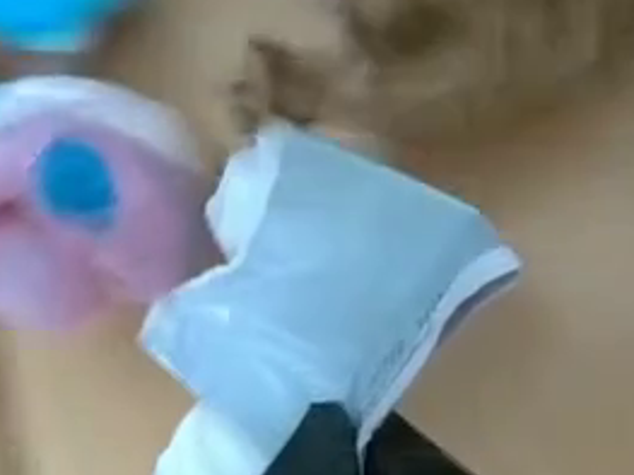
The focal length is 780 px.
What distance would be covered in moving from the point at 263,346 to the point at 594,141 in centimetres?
6.1

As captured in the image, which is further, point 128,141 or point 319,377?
point 128,141

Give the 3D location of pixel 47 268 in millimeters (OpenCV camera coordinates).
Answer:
(-45, 5, 129)

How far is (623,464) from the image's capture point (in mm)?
112

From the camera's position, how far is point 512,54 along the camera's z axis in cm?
12.7

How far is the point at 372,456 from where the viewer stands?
8.6 cm

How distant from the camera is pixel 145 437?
141 mm

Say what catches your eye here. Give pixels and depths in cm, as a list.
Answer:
- white wrapper (324, 280): 10.9 cm

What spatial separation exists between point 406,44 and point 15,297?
0.254ft

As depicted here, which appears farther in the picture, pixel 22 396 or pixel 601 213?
pixel 22 396

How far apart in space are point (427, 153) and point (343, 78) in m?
0.021

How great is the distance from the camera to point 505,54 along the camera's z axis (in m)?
0.127

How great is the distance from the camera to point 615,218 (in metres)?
0.121

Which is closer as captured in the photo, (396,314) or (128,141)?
(396,314)

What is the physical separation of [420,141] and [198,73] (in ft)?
0.156

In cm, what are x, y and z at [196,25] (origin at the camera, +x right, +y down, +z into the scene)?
(-2.4, -4.1, 15.7)

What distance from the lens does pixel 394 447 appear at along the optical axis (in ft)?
0.290

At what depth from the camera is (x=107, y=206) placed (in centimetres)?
12.7
